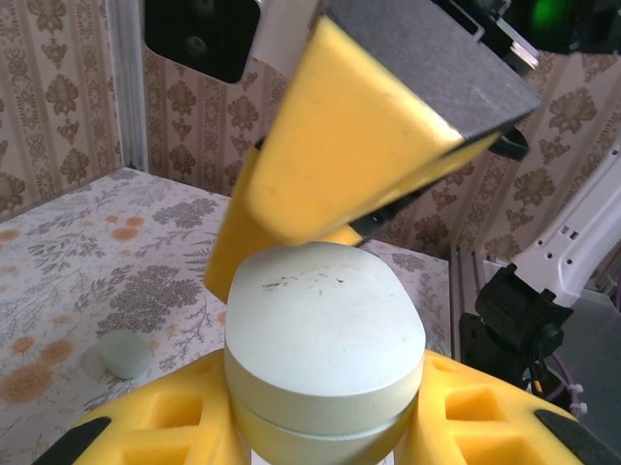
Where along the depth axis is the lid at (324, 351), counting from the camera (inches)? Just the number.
2.6
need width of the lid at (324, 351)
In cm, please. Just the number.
3.7
